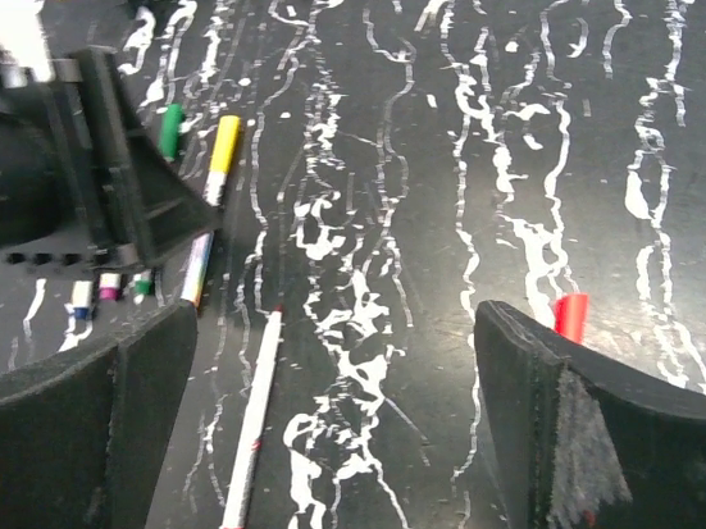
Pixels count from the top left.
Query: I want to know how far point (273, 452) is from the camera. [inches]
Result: ~11.5 in
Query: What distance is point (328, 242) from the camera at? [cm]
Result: ~31.5 cm
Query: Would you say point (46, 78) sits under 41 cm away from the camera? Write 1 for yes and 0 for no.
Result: 1
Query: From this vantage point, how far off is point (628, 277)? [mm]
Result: ~257 mm
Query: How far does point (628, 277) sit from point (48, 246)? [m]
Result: ~0.280 m
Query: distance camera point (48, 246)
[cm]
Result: ~22.4 cm
